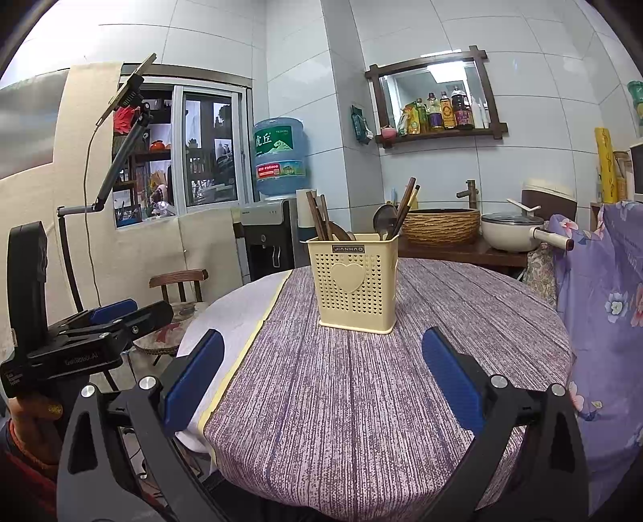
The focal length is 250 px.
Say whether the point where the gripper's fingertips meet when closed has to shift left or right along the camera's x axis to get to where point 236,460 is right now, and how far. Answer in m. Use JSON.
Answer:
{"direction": "left", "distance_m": 0.083}

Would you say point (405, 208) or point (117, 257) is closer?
point (405, 208)

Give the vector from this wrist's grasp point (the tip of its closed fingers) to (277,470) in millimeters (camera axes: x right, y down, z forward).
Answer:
(-41, 151, 28)

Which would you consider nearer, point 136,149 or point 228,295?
point 228,295

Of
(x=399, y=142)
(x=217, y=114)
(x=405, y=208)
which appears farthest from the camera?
(x=399, y=142)

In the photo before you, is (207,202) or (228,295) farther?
(207,202)

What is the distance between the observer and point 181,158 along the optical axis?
0.960m

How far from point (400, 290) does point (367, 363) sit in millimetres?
278

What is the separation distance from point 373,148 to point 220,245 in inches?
39.06

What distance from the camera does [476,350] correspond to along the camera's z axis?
28.8 cm

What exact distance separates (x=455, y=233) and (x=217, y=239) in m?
1.077

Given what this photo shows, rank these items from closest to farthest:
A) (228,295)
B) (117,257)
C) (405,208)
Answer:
(405,208) < (228,295) < (117,257)

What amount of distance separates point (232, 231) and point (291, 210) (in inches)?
14.50

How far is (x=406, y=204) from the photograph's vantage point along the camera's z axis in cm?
38.2

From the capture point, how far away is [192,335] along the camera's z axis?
0.418 meters

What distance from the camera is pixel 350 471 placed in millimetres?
153

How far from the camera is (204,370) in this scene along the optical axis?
89mm

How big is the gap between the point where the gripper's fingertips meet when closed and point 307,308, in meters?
0.392

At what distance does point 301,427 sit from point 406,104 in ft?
5.067

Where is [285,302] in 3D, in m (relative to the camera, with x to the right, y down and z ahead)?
(-0.084, 0.099, 0.553)

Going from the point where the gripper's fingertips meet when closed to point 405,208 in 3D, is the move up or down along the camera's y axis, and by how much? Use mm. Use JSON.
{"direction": "up", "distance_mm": 120}

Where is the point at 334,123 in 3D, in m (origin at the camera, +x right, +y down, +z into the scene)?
(0.062, -0.660, 1.070)

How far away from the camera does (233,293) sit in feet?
2.074

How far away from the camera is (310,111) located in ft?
3.701

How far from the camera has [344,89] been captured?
1.066 meters

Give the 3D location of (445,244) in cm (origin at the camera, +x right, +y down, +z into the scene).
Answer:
(49.9, -6.2, 91.0)

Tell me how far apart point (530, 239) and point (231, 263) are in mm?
1325
